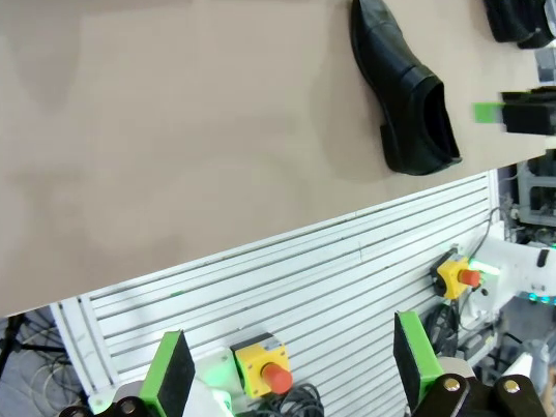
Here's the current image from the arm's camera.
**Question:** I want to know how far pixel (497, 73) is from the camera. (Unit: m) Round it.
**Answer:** 0.68 meters

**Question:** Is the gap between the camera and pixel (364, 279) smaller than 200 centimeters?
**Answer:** yep

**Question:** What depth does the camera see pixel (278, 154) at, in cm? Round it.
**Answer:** 44 centimeters

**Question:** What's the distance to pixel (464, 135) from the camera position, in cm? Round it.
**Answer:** 62 centimeters

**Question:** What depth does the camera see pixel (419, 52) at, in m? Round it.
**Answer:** 0.55 meters

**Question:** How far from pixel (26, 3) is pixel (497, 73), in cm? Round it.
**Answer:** 83 centimeters

